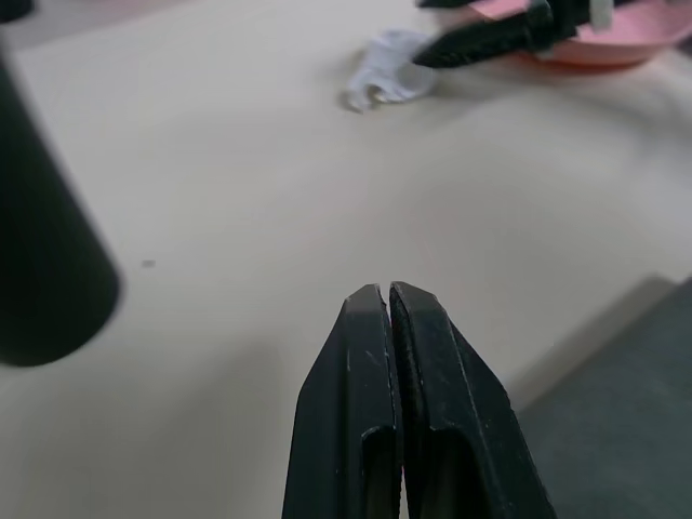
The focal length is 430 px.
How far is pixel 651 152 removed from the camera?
0.807ft

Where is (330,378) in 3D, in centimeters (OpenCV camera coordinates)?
(-0.3, 1.9, 6.8)

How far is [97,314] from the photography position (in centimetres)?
17.2

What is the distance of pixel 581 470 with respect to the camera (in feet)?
0.383

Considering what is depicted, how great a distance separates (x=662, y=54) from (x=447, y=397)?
1.265 ft

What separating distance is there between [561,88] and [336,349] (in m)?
0.295

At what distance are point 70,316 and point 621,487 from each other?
18.9cm

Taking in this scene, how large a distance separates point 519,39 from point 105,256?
25.1 cm

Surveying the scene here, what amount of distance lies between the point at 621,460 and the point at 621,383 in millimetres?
29

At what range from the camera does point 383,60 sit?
0.981ft

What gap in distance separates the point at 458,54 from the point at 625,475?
9.54 inches

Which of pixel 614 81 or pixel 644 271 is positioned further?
pixel 614 81

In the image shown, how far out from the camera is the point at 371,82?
284 mm

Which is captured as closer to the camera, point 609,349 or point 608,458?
point 608,458

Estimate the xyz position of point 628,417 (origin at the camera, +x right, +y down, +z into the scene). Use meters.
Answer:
(0.085, 0.048, 0.128)

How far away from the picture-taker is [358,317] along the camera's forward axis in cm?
7.7

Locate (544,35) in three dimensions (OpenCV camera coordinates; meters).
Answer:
(0.114, -0.130, 0.244)

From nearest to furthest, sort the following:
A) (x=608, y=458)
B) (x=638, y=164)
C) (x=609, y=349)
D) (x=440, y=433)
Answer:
(x=440, y=433) < (x=608, y=458) < (x=609, y=349) < (x=638, y=164)

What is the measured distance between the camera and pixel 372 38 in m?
0.336

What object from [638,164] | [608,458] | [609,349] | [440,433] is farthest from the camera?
[638,164]

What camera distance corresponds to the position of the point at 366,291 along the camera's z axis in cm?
9.2

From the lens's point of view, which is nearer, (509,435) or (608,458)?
(509,435)

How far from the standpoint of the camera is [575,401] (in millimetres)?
136
